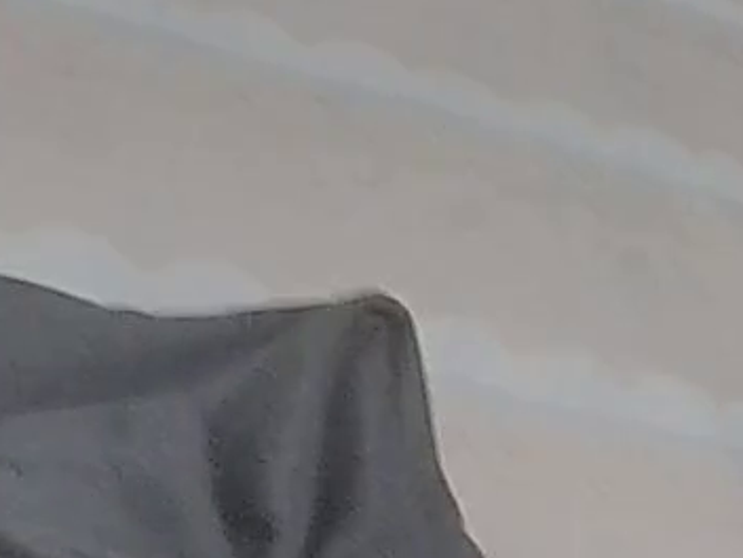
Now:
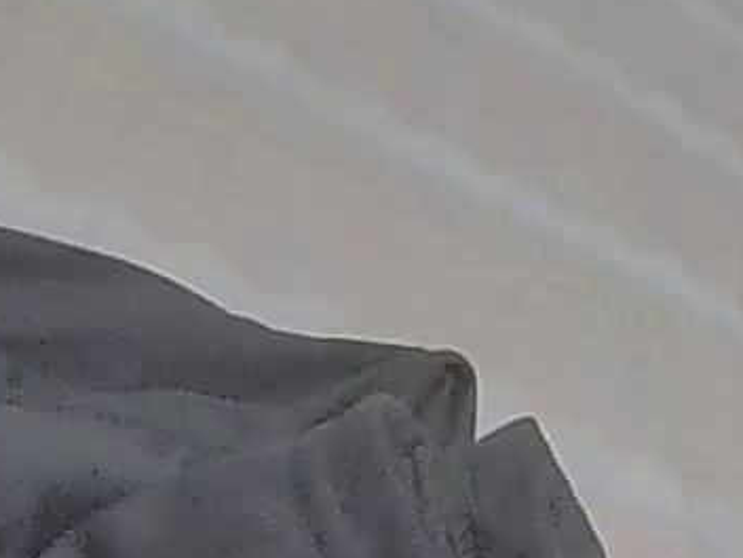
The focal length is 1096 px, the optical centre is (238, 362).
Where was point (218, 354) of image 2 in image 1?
[88, 356]
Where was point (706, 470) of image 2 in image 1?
[735, 371]
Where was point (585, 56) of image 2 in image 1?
out of view
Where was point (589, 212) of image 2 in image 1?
[547, 95]
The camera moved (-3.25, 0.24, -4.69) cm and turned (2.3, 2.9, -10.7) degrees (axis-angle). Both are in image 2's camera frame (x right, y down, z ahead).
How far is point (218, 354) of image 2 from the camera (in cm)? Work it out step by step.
In image 1: (88, 356)
Lens distortion: small
Without the rotation = (88, 356) rotated by (-2.3, -2.9, 10.7) degrees = (31, 367)
Parallax in x = 31 - 218 = -187 px
Pixels from centre = 31 - 238 = -207 px
Depth = (focal length * move right - pixels from centre * move ahead) / parallax = (1096 * (-3.25) - (-207) * (-4.69)) / (-187) = (-3562 - 970.83) / (-187) = -4532.83 / (-187) = 24.2 cm
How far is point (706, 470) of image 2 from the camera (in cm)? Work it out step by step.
In image 1: (735, 371)
Lens distortion: too large to triangulate
Estimated depth ~ 31.9 cm
